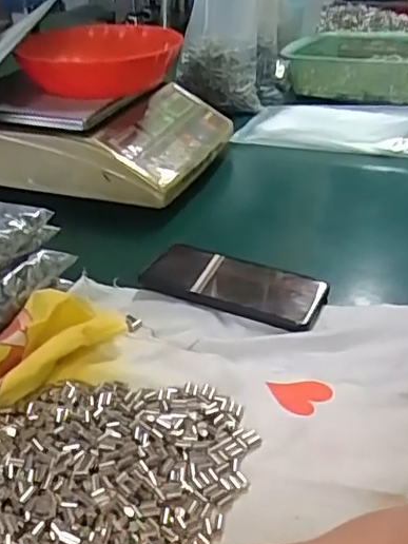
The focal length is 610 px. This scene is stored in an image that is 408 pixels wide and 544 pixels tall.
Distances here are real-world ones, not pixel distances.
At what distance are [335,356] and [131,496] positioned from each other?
0.203 metres

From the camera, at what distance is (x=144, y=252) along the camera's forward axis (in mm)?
708

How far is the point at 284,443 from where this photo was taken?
40.6cm

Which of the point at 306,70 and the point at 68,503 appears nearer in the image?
the point at 68,503

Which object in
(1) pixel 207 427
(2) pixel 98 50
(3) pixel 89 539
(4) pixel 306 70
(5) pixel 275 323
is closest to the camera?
(3) pixel 89 539

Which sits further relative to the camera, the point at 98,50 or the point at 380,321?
the point at 98,50

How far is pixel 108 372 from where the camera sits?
469 mm

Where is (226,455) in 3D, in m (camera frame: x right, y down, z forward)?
(0.015, 0.121, 0.394)

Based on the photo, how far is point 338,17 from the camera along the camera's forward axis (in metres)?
1.441

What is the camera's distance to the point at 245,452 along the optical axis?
39.6 centimetres

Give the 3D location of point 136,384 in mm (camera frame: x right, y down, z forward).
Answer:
(-52, 86, 459)

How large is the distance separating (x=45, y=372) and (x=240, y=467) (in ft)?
0.524

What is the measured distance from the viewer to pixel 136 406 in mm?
429

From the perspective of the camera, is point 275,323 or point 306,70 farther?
point 306,70

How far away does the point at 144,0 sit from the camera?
165.9 cm

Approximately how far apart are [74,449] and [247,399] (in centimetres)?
13.0

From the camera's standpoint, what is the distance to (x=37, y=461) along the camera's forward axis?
1.216ft

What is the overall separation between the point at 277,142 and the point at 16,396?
60.2 centimetres

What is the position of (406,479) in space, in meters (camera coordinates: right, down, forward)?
(0.127, 0.130, 0.380)

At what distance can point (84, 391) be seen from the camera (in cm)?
43.9

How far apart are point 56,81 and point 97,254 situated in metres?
0.231

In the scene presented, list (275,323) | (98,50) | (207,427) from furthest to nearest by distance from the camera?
(98,50)
(275,323)
(207,427)

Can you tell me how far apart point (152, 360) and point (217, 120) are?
0.472 m
